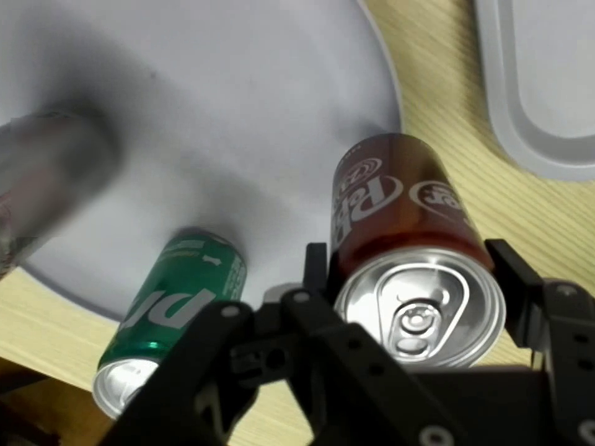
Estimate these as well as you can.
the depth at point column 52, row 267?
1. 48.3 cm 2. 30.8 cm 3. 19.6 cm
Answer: 2
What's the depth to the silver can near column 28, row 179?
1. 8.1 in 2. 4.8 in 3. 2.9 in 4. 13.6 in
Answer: 1
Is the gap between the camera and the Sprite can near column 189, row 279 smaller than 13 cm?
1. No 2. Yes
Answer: 1
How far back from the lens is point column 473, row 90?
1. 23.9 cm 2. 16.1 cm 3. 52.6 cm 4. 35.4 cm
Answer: 1
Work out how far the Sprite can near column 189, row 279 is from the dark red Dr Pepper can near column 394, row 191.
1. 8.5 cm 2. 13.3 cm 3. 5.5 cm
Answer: 2
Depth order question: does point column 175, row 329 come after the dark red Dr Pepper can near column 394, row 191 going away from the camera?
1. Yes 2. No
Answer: 1
